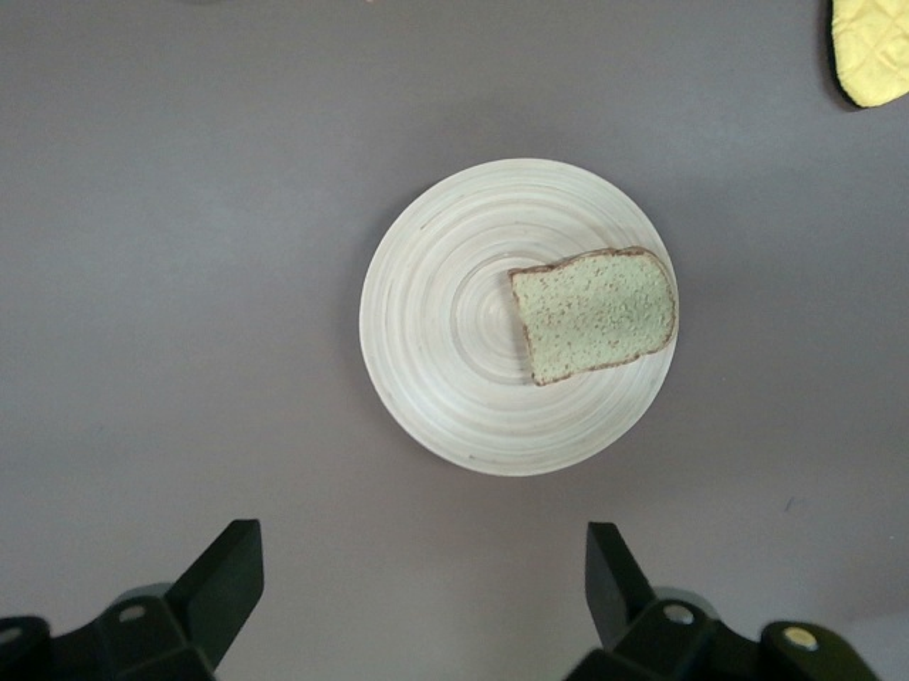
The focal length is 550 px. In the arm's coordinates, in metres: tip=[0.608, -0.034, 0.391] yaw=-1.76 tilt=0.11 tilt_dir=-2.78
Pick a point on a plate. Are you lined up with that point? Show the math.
Plate: pixel (446, 358)
Going straight down, the gripper lands at: (425, 340)
Error right in the picture ≈ 0.020 m
Error up in the picture ≈ -0.019 m
Picture right, in the arm's axes = (cos(yaw), sin(yaw)) = (cos(-1.76), sin(-1.76)) = (-0.188, -0.982)
Picture up, in the arm's axes = (-sin(yaw), cos(yaw)) = (0.982, -0.188)
Move = error right × picture right + error up × picture up = 0.020 × (-0.188, -0.982) + (-0.019) × (0.982, -0.188) = (-0.022, -0.016) m
Target = tip + move = (0.608, -0.034) + (-0.022, -0.016) = (0.586, -0.050) m
Distance to move = √((-0.022)² + (-0.016)²) = 0.027 m
Lined up (within 0.02 m)? 0.027 ≥ 0.02, so no
